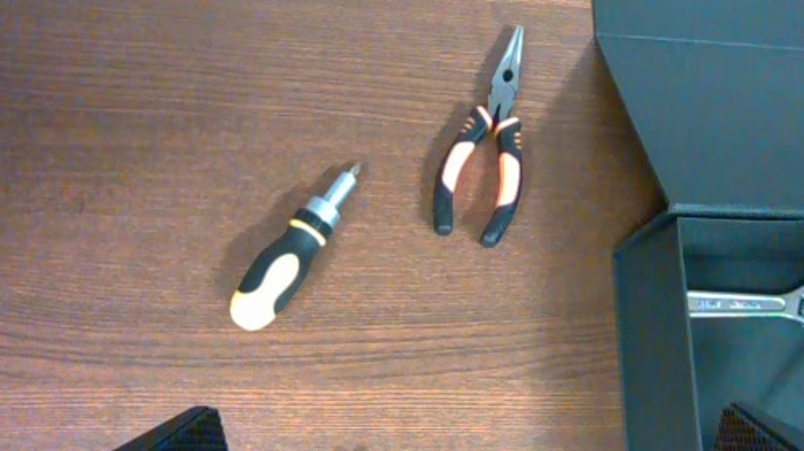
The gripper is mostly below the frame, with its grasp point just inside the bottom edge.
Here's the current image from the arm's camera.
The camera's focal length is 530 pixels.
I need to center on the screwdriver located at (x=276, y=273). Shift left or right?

The screwdriver located at (x=276, y=273)? left.

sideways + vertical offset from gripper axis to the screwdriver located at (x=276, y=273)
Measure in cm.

Move the gripper 10.9 centimetres left and 6.8 centimetres down.

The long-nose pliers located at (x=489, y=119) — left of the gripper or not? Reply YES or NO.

NO

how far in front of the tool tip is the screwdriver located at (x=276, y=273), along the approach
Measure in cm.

18.5 centimetres ahead.

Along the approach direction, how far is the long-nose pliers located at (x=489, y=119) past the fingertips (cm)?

27.9 centimetres forward.

